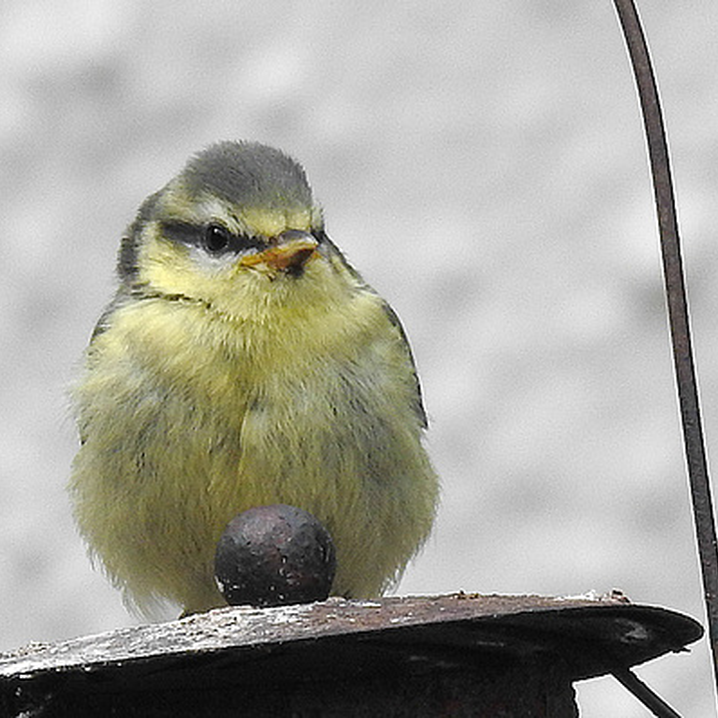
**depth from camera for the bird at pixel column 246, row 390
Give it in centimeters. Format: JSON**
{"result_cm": 58.5}

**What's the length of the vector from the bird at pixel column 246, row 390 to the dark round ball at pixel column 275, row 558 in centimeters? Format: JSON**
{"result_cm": 13.5}

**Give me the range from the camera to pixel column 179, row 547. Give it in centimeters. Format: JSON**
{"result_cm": 59.8}

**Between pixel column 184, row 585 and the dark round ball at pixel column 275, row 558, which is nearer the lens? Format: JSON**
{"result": "dark round ball at pixel column 275, row 558"}

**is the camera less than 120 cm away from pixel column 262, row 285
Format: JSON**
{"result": true}

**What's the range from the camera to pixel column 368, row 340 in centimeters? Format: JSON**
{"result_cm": 61.0}

